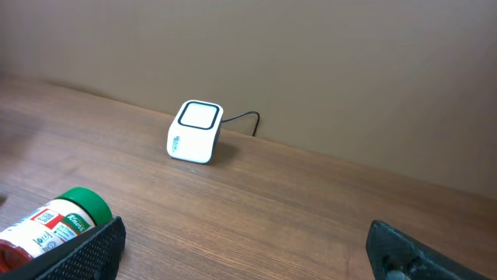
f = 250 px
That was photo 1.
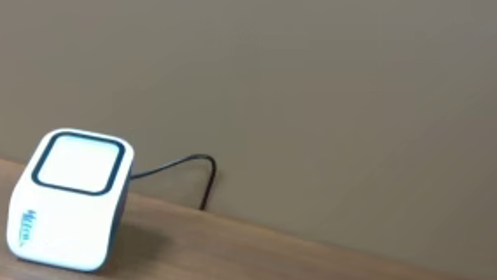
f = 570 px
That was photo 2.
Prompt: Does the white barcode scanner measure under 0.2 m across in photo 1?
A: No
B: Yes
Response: B

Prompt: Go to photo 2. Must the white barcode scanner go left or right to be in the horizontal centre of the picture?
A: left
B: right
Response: B

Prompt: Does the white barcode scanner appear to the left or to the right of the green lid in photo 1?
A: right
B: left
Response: A

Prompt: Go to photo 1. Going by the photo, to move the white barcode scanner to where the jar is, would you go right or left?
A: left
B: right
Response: A

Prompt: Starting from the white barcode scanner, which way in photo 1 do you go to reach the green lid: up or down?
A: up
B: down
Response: B

